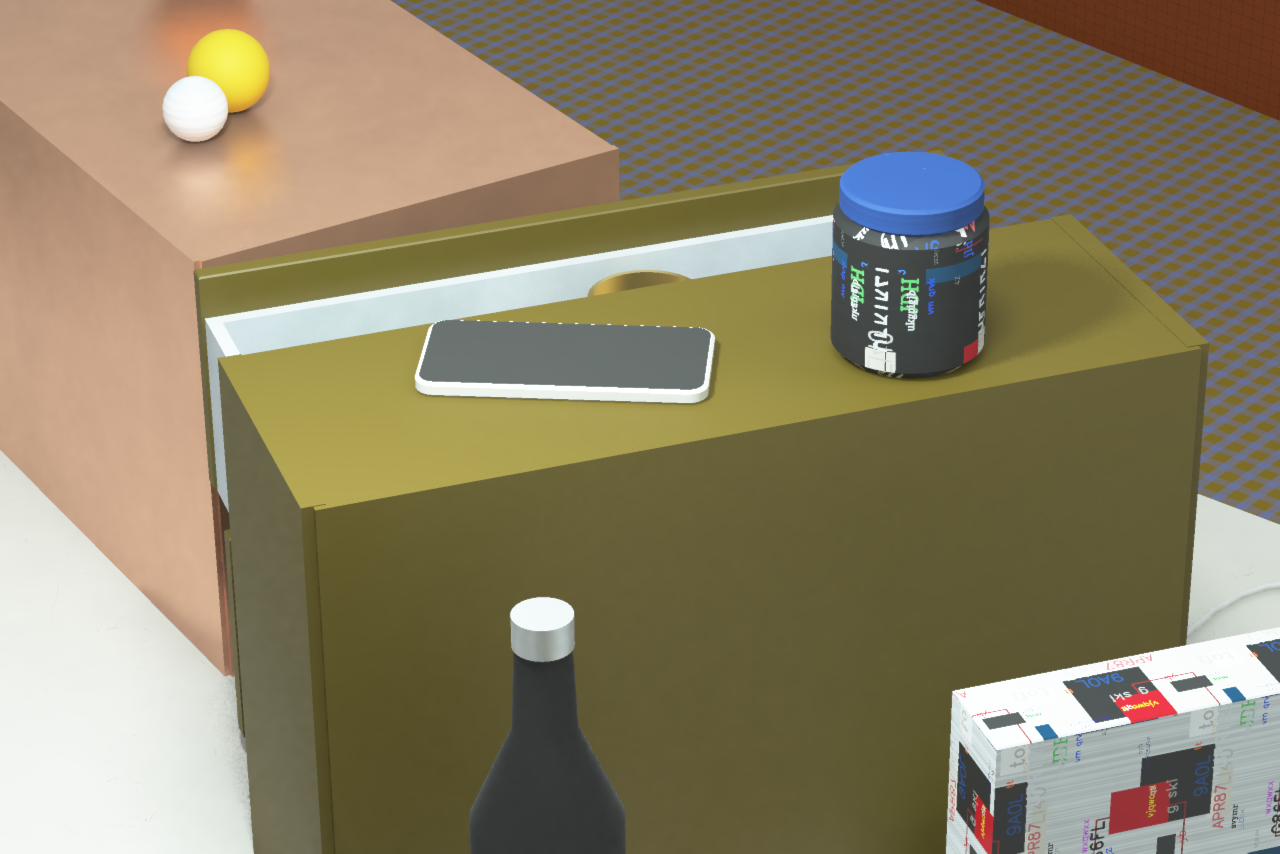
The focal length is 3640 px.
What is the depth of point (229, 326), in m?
2.031
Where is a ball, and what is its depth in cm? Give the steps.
Pixel: (232, 66)
Opposite edges: (200, 39), (262, 94)
Size in pixels = sqrt((262 - 200)**2 + (94 - 39)**2) = 83 px
Real size ~ 5.1 cm
Depth = focal length * real size / size in pixels = 3640 * 5.1 / 83 = 223.7 cm
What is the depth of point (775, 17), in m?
5.560
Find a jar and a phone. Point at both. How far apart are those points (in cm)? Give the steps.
Jar: at (909, 265), depth ~ 184.1 cm
Phone: at (566, 362), depth ~ 188.0 cm
Difference in the image plane ~ 18.1 cm
Depth difference = 188.0 - 184.1 = 3.9 cm
Total distance = sqrt(difference in the image plane**2 + depth difference**2) = sqrt(18.1**2 + 3.9**2) = 18.5 cm
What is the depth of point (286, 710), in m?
1.890
